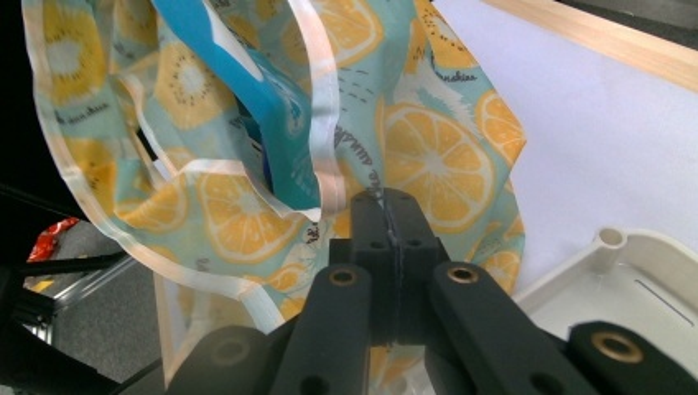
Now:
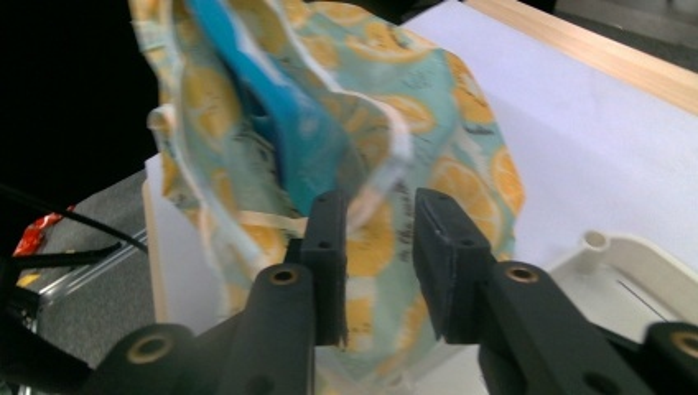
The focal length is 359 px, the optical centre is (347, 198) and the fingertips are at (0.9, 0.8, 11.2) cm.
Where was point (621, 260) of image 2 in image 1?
[639, 258]
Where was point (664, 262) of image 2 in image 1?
[687, 260]
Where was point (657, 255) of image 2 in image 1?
[679, 252]
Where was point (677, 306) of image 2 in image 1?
out of view
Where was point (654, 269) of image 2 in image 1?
[676, 267]
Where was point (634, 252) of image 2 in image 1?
[654, 249]
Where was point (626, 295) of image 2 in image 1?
[646, 295]
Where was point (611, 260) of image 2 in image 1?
[629, 259]
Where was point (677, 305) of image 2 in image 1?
out of view
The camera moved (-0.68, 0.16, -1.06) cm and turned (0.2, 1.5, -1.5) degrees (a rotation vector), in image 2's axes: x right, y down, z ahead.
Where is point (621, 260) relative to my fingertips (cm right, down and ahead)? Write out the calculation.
Same point in image 1: (639, 258)
Lens distortion: small
Corrected for the turn = (639, 258) rotated by (-0.2, -1.5, 1.5) degrees = (622, 265)
Disparity in y = 265 − 260 = 5 px, too small to triangulate
Estimated depth ≈ 24.6 cm
Right of the camera ≈ 19.0 cm
Down from the camera ≈ 4.4 cm
From the fingertips = (right, down, depth) − fingertips = (19.0, 4.4, 24.6) − (0.9, 0.8, 11.2) = (18.1, 3.6, 13.4) cm
Would closing now pinch that exact spot? no
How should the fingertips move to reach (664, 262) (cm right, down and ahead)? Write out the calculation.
Same point in image 1: (687, 260)
Lens distortion: small
Corrected for the turn = (687, 260) rotated by (-0.2, -1.5, 1.5) degrees = (668, 268)
Disparity in y = 268 − 262 = 6 px, too small to triangulate
Estimated depth ≈ 22.0 cm
Right of the camera ≈ 19.7 cm
Down from the camera ≈ 4.0 cm
From the fingertips = (right, down, depth) − fingertips = (19.7, 4.0, 22.0) − (0.9, 0.8, 11.2) = (18.8, 3.2, 10.8) cm
Would closing now pinch that exact spot? no
